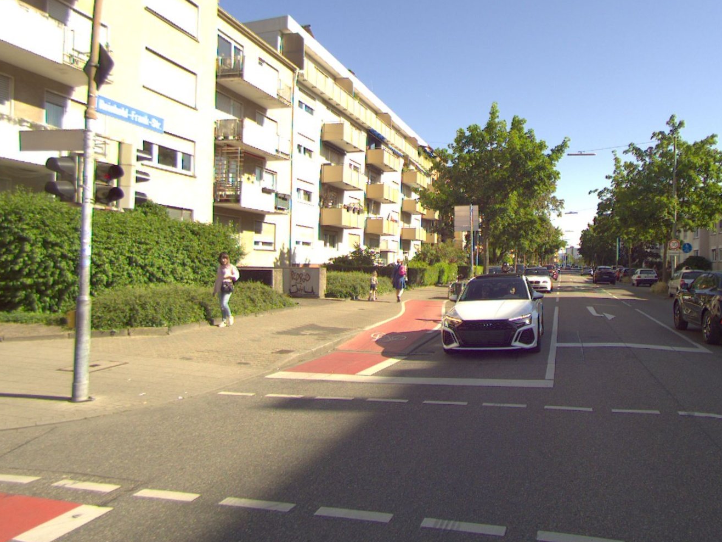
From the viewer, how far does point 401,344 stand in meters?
11.2

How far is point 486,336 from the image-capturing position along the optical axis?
375 inches

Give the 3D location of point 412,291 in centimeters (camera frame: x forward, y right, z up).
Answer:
(2482, 243, -92)

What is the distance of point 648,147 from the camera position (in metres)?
32.9

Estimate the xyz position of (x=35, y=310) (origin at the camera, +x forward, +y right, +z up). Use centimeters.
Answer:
(1230, -678, -79)

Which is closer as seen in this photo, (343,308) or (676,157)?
(343,308)

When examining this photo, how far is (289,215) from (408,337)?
71.1ft

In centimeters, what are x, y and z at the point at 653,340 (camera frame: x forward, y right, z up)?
(1035, 591, -136)

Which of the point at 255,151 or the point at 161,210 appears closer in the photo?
the point at 161,210

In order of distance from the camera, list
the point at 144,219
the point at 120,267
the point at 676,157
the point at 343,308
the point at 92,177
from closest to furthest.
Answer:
the point at 92,177 < the point at 120,267 < the point at 144,219 < the point at 343,308 < the point at 676,157

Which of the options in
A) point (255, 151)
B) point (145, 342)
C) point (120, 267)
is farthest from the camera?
point (255, 151)

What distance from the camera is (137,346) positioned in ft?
33.1

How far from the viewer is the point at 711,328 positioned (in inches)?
395

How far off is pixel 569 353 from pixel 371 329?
16.6 feet

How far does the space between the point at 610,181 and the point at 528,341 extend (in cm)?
3155

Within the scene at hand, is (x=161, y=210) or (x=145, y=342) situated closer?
(x=145, y=342)

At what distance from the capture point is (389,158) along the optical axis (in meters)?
45.2

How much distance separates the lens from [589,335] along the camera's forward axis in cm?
1119

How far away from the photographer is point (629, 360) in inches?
322

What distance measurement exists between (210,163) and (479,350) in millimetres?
18595

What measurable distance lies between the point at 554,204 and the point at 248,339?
63.0 m

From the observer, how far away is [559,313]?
1585 centimetres

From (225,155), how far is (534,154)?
49.2ft
